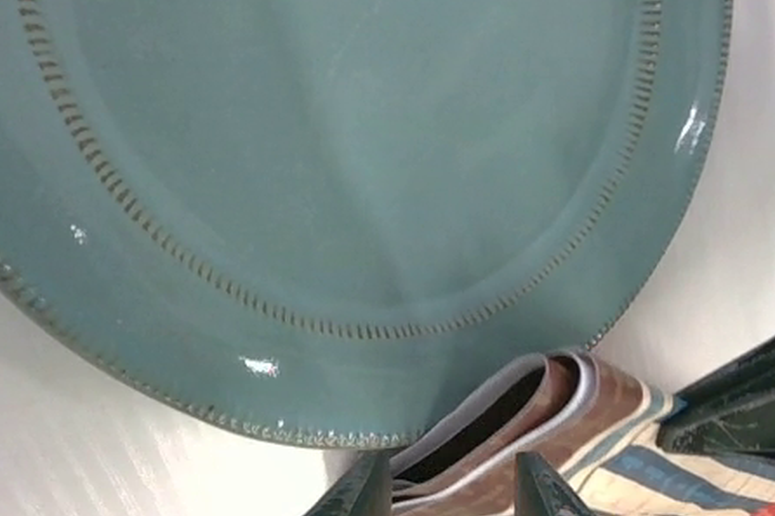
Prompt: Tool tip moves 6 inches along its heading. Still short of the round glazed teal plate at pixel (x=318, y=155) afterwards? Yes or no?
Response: no

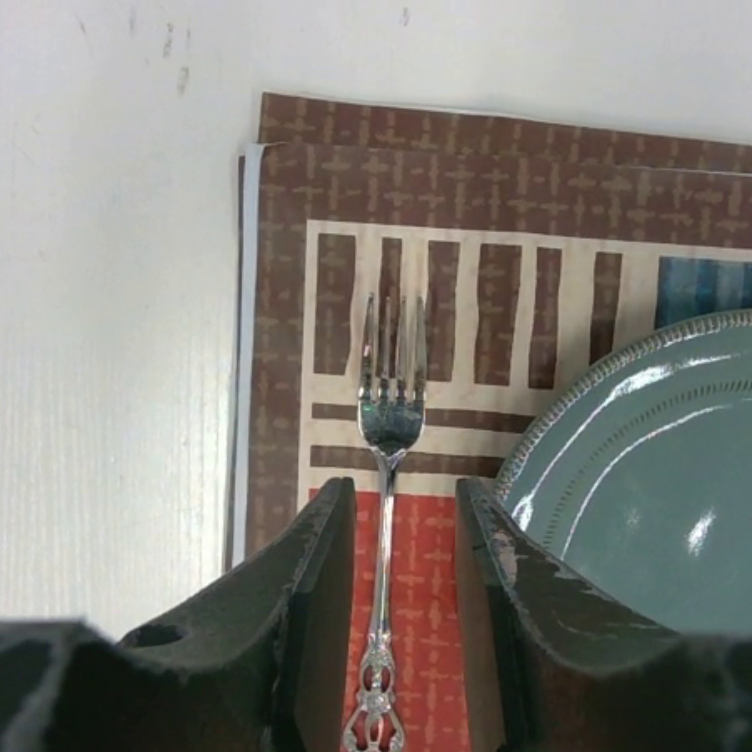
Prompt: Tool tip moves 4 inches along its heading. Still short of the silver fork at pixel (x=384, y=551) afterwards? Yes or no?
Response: no

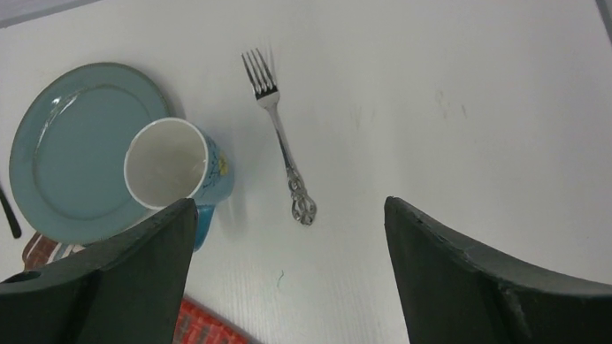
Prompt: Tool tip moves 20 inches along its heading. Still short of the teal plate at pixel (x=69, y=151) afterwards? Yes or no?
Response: no

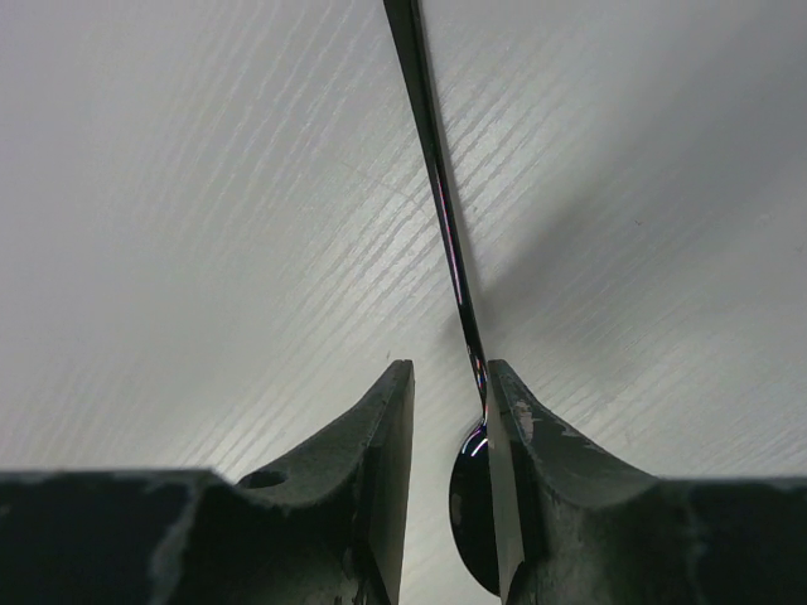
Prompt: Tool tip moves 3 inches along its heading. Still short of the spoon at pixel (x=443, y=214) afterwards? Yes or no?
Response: no

